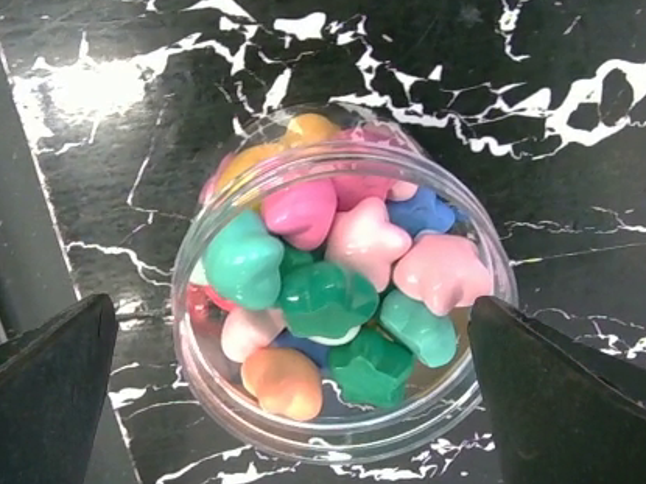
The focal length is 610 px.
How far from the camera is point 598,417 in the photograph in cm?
8.8

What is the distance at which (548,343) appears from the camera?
11.0 centimetres

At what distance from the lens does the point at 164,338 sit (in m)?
0.21

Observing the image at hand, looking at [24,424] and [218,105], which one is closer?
[24,424]

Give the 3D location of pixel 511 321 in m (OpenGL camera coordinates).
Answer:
(0.038, -0.016, -0.126)

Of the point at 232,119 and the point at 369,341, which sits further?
the point at 232,119

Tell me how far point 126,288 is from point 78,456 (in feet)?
0.29

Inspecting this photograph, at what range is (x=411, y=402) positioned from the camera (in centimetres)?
16.9

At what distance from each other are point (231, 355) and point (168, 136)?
0.07 m

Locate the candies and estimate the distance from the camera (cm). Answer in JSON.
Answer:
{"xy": [332, 293], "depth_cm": 14.6}

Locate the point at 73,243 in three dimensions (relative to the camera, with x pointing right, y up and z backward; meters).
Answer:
(-0.081, 0.000, -0.196)

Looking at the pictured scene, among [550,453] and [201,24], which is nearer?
[550,453]

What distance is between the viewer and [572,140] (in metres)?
0.20

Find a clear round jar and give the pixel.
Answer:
(343, 438)

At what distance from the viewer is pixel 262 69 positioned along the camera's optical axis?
7.05 inches

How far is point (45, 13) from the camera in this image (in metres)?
0.17

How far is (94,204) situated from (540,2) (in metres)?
0.15

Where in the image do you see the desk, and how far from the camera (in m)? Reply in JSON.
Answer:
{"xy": [573, 36], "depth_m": 0.183}

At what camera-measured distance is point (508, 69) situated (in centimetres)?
18.5

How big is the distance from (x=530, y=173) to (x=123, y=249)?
0.14m
